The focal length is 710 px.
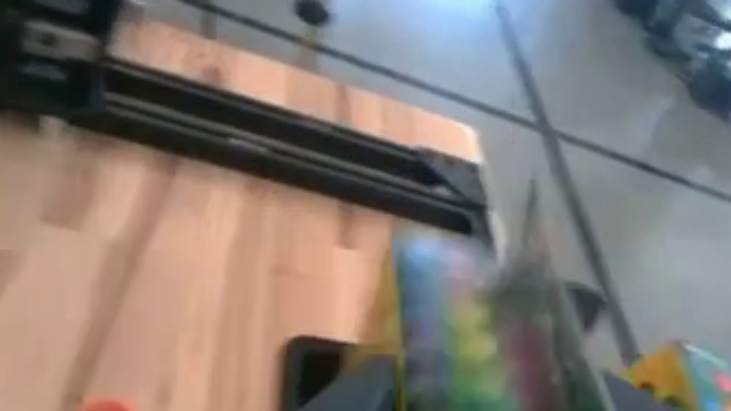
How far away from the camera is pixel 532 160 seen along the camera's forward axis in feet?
8.92

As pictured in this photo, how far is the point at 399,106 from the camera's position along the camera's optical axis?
2.302 ft

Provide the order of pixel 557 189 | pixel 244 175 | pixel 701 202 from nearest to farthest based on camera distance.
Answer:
pixel 244 175
pixel 557 189
pixel 701 202

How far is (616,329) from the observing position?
2.03 meters

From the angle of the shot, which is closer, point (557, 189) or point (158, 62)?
point (158, 62)

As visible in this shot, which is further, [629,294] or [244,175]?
[629,294]

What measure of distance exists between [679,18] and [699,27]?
0.485 ft

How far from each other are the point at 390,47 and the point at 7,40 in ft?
9.24

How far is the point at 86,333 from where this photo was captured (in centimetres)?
38.3

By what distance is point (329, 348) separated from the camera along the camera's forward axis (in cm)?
17.9

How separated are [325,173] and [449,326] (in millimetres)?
450

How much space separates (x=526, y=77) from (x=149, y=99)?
296.5 cm

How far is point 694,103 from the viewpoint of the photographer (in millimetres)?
3973

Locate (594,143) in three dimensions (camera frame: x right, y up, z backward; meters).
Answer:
(0.995, 0.269, -3.033)

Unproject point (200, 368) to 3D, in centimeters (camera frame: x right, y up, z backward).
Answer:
(-9.0, -9.0, -39.1)

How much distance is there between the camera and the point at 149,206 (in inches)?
18.78

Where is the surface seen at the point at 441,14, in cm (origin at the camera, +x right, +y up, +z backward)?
(37.6, 92.7, -351.6)

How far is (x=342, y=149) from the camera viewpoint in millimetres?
582

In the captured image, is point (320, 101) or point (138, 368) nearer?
point (138, 368)

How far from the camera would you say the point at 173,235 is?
463mm

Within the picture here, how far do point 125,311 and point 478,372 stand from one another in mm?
344

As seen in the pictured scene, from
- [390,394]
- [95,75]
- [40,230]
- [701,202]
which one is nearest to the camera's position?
[390,394]

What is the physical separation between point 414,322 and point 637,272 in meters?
2.43
